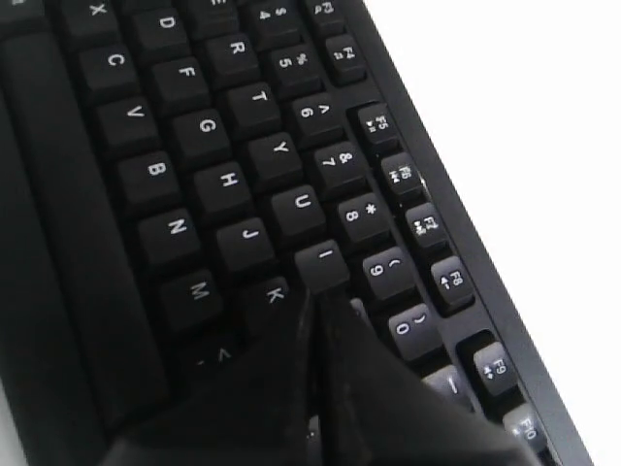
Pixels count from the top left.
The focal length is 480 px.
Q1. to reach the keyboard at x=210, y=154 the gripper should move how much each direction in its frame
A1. left 0.032 meters, up 0.039 meters and forward 0.045 meters

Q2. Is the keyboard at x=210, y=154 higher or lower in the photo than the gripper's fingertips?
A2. higher

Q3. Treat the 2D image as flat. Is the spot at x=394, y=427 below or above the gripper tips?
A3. below

